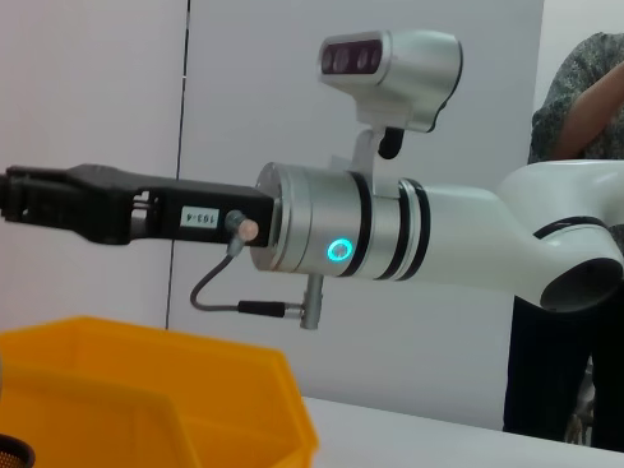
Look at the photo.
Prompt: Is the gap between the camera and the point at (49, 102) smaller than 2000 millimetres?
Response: Yes.

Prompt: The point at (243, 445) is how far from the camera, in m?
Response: 0.557 metres.

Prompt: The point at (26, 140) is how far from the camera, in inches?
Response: 26.3 inches.

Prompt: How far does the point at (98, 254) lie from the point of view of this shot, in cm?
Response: 78.8 centimetres.

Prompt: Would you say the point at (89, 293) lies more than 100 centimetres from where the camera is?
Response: No.

